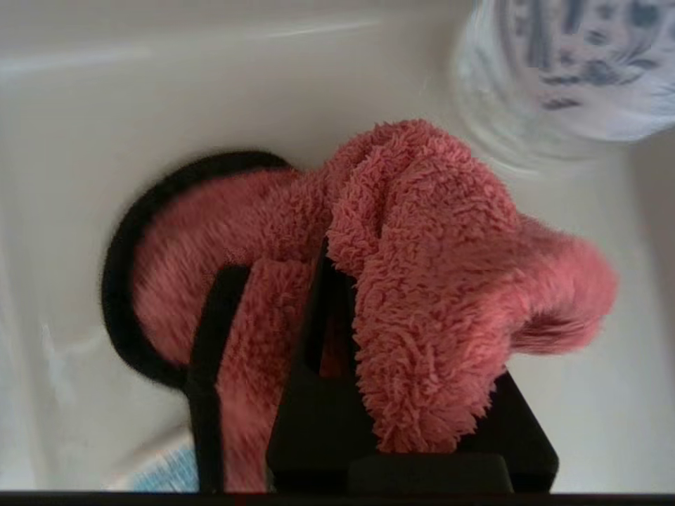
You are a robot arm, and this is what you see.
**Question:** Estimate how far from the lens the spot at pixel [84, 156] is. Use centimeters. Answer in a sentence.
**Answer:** The spot at pixel [84, 156] lies at roughly 16.0 cm from the camera.

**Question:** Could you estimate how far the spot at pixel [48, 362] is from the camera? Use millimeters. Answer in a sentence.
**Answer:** The estimated depth of the spot at pixel [48, 362] from the camera is 151 mm.

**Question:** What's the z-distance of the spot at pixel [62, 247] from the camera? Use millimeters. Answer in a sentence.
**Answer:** The spot at pixel [62, 247] is at a depth of 156 mm.

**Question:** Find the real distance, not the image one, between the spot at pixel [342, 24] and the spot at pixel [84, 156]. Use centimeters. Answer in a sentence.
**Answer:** The 3D distance between the spot at pixel [342, 24] and the spot at pixel [84, 156] comes to 10.6 cm.

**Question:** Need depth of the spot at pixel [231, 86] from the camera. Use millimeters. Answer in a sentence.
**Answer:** Looking through the camera, the spot at pixel [231, 86] is about 169 mm away.

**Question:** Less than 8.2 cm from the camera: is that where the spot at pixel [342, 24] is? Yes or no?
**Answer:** no

